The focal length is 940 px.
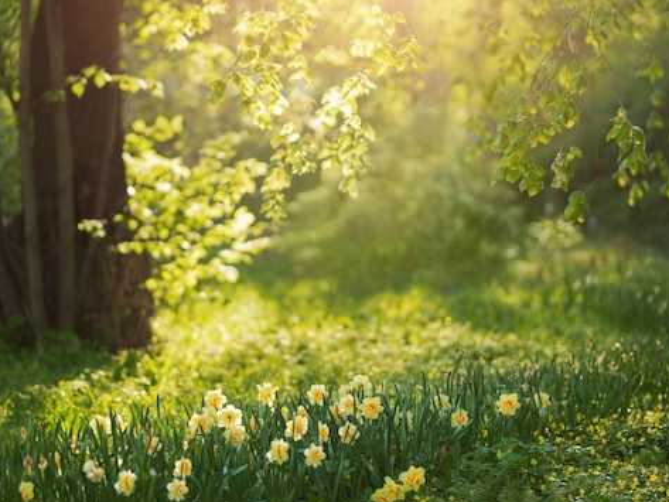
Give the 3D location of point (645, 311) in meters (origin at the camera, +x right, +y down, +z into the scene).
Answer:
(2.70, 0.53, 8.26)

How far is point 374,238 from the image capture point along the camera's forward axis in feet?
45.5

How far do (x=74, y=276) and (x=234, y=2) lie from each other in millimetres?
5718

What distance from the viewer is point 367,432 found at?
4.33 metres

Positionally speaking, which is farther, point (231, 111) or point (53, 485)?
point (231, 111)

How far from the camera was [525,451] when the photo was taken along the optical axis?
15.1 ft

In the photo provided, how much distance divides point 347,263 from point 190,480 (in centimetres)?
953

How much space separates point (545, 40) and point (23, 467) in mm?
5532

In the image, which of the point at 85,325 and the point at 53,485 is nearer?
the point at 53,485

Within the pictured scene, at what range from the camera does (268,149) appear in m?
22.5

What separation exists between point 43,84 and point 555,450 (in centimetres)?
484

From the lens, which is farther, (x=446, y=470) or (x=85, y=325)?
(x=85, y=325)

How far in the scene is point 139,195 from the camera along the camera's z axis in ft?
25.0

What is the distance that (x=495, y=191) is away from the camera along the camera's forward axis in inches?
630

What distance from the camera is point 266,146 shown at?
2232cm

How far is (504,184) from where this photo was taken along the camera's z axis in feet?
56.1

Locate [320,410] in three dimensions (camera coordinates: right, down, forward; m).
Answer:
(-0.07, 0.78, 4.59)

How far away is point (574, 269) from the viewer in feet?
38.7

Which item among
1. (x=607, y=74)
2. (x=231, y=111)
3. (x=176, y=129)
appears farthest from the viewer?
(x=231, y=111)

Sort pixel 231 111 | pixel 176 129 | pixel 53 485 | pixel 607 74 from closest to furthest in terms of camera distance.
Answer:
1. pixel 53 485
2. pixel 176 129
3. pixel 607 74
4. pixel 231 111

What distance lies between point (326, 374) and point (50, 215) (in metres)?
2.53

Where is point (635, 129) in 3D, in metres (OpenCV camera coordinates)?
(1.43, -0.58, 4.50)

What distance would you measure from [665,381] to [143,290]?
13.7 feet
